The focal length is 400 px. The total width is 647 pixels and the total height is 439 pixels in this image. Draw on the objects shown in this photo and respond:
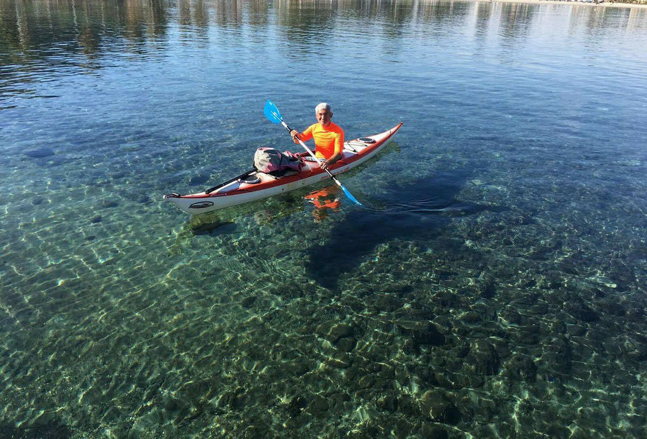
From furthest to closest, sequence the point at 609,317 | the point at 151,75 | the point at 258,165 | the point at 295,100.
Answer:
1. the point at 151,75
2. the point at 295,100
3. the point at 258,165
4. the point at 609,317

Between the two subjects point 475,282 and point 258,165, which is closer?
point 475,282

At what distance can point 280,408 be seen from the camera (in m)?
6.17

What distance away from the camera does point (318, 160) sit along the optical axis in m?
12.0

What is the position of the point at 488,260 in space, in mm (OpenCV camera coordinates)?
(3953, 990, 9602)

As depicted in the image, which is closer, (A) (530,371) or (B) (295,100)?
(A) (530,371)

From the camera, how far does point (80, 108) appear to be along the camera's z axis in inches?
765

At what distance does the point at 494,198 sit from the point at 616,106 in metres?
15.2

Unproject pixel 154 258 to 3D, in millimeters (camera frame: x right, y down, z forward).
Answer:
(-3974, 919, 9406)

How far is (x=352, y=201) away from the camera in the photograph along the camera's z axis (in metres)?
12.0

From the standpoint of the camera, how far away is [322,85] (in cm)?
2508

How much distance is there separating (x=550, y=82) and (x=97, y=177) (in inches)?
1091

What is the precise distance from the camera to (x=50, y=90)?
880 inches

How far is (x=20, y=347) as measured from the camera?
22.9 ft

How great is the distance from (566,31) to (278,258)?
6637 centimetres

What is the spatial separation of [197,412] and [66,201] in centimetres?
833

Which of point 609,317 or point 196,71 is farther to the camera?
point 196,71

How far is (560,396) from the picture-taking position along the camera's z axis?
253 inches

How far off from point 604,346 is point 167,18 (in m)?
63.5

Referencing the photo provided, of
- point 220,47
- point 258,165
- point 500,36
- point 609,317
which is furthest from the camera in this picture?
point 500,36

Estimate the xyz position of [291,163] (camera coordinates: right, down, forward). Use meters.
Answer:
(-0.97, -1.70, 12.09)

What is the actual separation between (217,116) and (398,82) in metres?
13.4

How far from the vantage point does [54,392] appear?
6262mm
